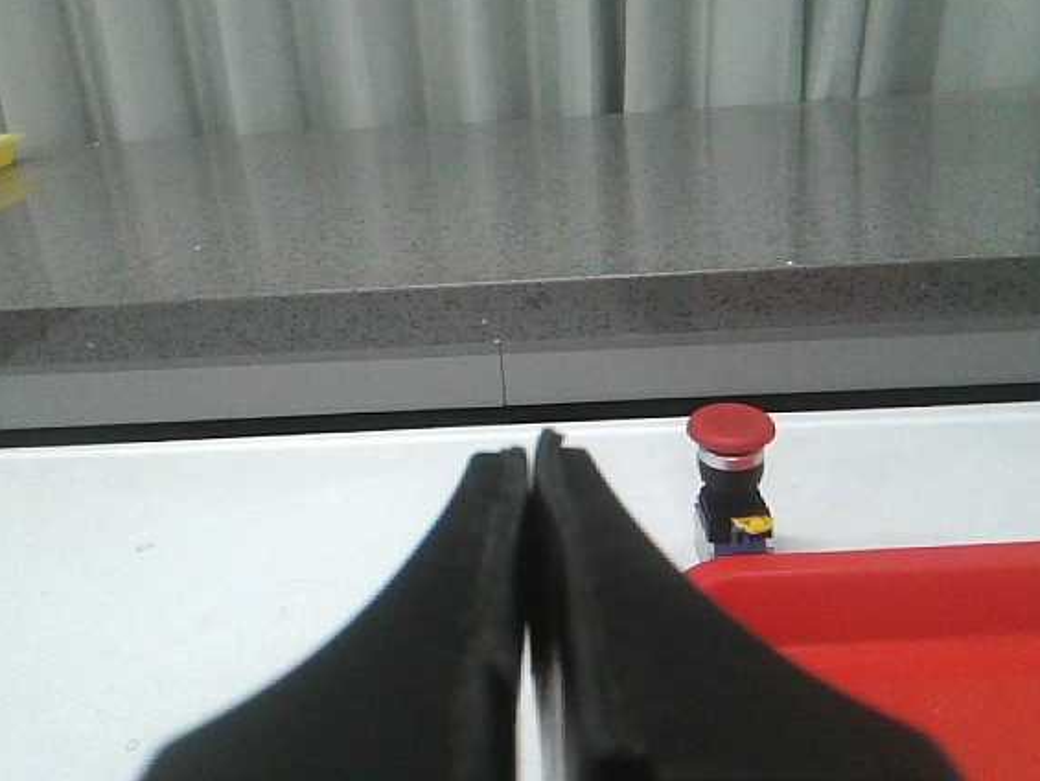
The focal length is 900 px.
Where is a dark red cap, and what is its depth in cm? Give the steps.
Position in the image: (729, 428)
Endpoints: (687, 430), (774, 430)
Size in the image = 774 - 687 = 87 px
Actual size ≈ 3.7 cm
Distance from the camera = focal length · actual size / size in the image = 900 · 3.7 / 87 = 38.3 cm
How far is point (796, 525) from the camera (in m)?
0.455
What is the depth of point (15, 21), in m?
1.059
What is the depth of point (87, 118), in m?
1.137
